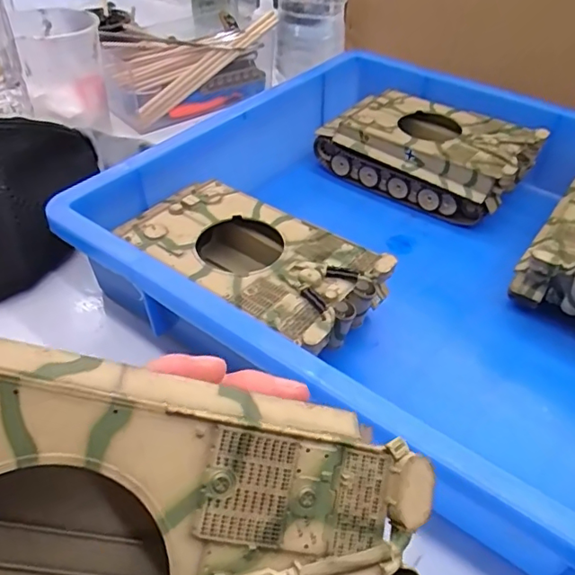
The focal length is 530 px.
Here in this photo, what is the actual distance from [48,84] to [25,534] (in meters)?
0.463

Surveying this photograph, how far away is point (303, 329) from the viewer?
11.16 inches

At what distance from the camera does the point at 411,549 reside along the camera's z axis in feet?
0.850

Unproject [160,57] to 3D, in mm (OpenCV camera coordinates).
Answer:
(-137, -248, 576)

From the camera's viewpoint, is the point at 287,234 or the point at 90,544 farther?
the point at 287,234

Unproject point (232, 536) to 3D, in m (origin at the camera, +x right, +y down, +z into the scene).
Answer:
(-0.013, 0.060, 0.128)

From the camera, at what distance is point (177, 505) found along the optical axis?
12.6cm

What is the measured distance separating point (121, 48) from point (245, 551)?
0.568 meters

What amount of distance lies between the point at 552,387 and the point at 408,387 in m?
0.091

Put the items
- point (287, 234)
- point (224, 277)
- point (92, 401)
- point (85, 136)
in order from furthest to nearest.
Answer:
point (85, 136)
point (287, 234)
point (224, 277)
point (92, 401)

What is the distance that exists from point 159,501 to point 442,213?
385 millimetres

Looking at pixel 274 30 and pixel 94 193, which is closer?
pixel 94 193

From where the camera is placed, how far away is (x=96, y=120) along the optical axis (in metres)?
0.540

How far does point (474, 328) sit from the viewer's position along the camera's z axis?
1.216 feet

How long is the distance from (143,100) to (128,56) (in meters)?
0.064

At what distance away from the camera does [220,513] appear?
0.421 ft

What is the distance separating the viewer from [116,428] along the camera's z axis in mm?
126

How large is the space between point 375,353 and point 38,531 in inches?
9.16

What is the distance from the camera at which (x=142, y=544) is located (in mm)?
154

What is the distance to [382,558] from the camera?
0.438 feet

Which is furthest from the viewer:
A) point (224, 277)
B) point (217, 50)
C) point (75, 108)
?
point (217, 50)

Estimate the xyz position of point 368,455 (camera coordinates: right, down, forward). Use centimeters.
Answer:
(2.1, 4.4, 14.1)

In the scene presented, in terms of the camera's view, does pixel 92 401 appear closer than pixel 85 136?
Yes
